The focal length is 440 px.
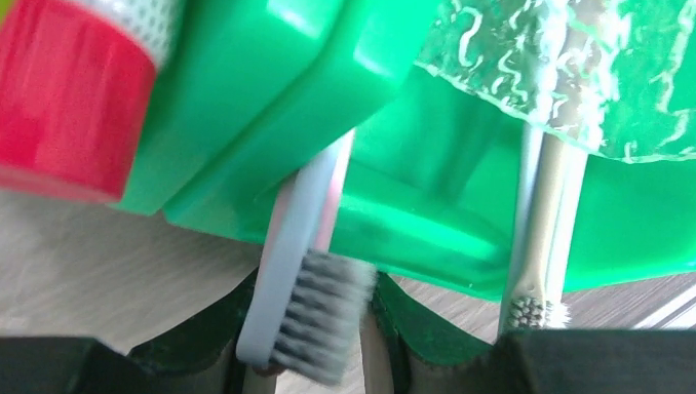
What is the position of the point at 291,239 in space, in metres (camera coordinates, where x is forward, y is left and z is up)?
(0.084, 0.011, -0.008)

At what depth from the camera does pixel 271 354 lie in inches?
3.29

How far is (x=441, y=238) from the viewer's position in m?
0.11

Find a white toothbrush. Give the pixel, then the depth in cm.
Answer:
(539,275), 10.2 cm

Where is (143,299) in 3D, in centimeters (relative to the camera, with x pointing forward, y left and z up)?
(12.9, 6.2, -3.1)

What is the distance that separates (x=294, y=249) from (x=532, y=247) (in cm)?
5.5

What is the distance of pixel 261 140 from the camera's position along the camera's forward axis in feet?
0.23

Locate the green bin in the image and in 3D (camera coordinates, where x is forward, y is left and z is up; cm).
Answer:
(406, 224), at (10.6, -1.4, -0.7)

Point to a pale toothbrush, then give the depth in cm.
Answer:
(307,316), 8.3 cm

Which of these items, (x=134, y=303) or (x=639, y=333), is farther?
(x=134, y=303)

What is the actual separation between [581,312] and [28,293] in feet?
0.83

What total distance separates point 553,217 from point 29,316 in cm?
13.8

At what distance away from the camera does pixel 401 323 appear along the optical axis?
8.8 cm

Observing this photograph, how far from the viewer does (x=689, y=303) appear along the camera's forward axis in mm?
303

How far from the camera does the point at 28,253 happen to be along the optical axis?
111 millimetres

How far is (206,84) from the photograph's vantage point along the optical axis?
2.36 inches

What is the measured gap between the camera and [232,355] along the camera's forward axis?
76 millimetres

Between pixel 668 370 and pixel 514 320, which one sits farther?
pixel 514 320

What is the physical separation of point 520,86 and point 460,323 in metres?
0.13
